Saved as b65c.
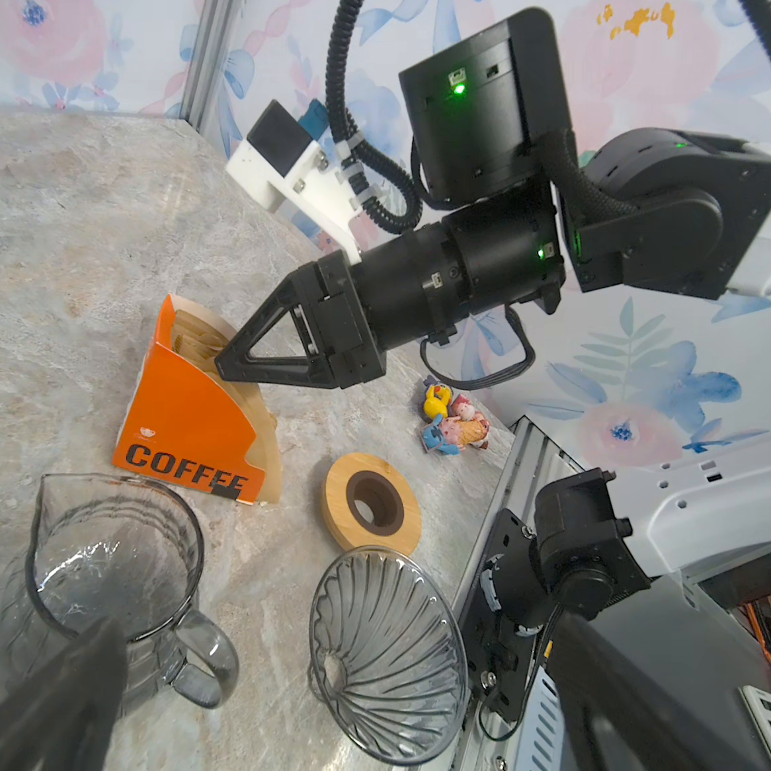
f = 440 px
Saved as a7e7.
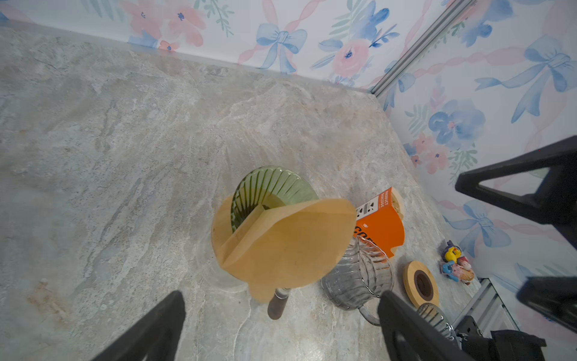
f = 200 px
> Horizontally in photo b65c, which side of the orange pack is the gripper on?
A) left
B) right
B) right
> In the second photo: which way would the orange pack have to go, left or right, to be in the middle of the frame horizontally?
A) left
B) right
A) left
